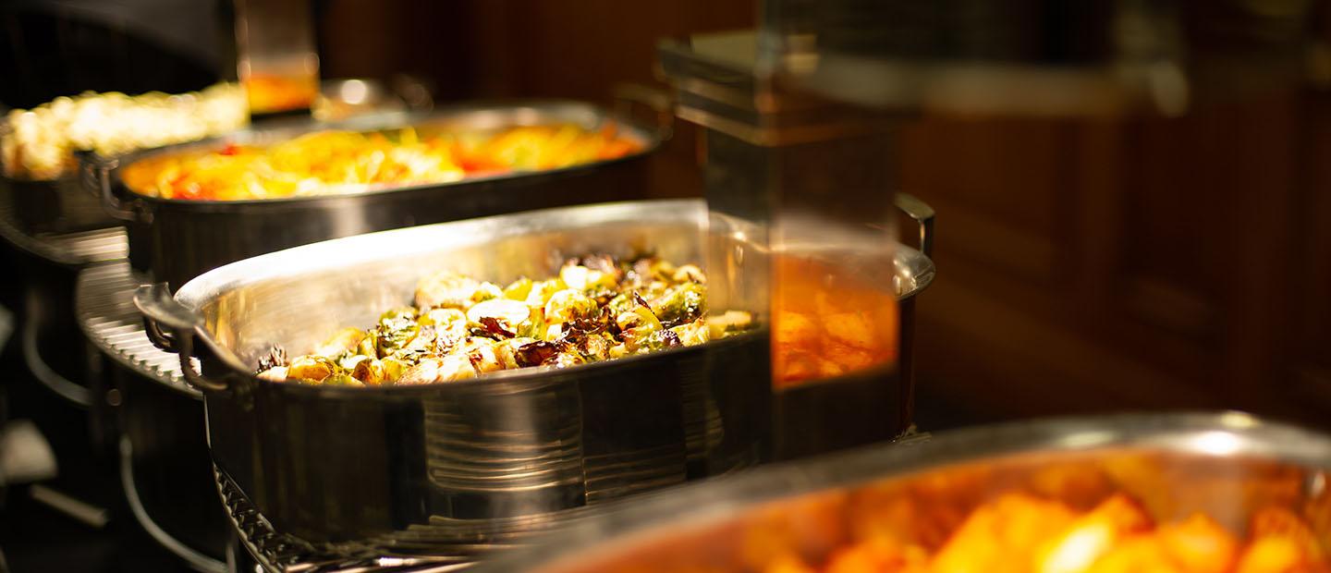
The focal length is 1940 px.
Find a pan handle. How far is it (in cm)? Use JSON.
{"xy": [173, 331], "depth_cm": 94.2}
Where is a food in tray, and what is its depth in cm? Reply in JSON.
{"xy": [366, 163], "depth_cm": 145.5}
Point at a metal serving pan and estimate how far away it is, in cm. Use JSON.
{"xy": [460, 423], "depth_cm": 92.0}
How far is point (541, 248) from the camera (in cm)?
119.5
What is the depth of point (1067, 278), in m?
2.006
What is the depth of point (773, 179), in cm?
84.7
